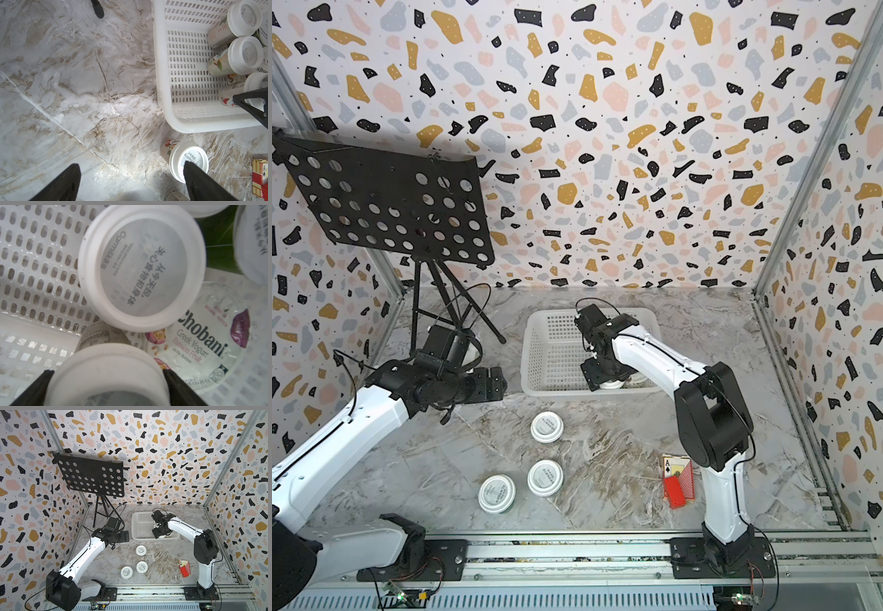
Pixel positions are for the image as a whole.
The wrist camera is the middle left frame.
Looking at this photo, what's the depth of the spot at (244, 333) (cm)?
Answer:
~13.4 cm.
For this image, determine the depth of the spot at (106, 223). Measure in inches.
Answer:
~2.6 in.
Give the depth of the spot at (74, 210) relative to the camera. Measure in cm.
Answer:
~12.1 cm.
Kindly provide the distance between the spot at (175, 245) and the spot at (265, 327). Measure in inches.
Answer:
~4.5 in.
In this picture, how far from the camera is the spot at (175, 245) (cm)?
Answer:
~7.8 cm.
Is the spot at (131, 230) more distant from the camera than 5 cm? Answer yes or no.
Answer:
Yes.
